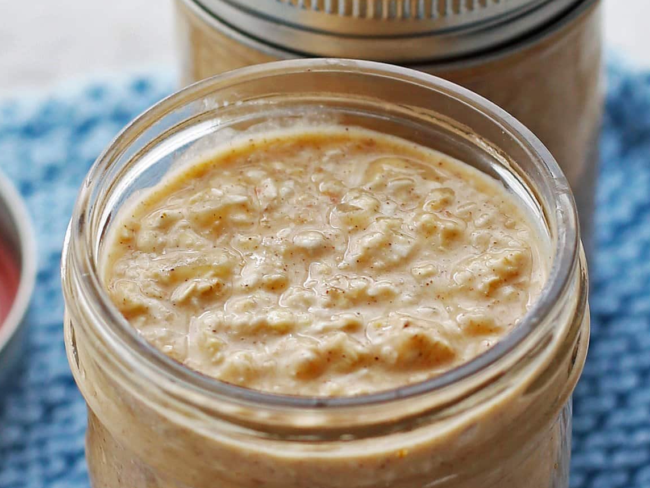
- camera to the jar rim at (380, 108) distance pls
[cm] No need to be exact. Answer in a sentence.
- Relative to the camera, the jar rim at (380, 108) sits at a depth of 44 centimeters.
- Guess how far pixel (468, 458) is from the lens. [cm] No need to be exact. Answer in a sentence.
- The z-distance from the camera to pixel (468, 458) is 41 centimeters.
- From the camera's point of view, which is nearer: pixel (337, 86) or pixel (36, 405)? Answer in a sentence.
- The nearer to the camera, of pixel (337, 86) and pixel (36, 405), is pixel (337, 86).
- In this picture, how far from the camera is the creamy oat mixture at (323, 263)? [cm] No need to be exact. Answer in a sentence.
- The camera's distance to the creamy oat mixture at (323, 263) comes out to 43 centimeters.
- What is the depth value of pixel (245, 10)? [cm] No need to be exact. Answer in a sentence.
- The distance between the lens and pixel (245, 10) is 47 centimeters.
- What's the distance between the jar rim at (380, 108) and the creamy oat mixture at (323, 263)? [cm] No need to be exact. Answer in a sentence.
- The jar rim at (380, 108) and the creamy oat mixture at (323, 263) are 3 centimeters apart.
